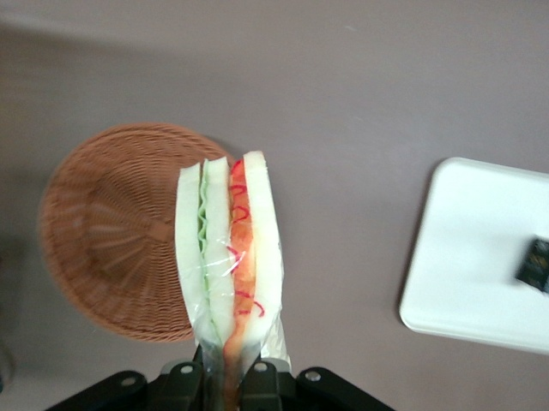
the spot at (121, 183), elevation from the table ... 1.5 centimeters
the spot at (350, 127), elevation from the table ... 0.0 centimeters
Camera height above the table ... 47.7 centimeters
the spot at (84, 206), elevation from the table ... 1.9 centimeters
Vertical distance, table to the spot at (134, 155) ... 1.8 centimeters
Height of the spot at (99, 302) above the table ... 3.7 centimeters
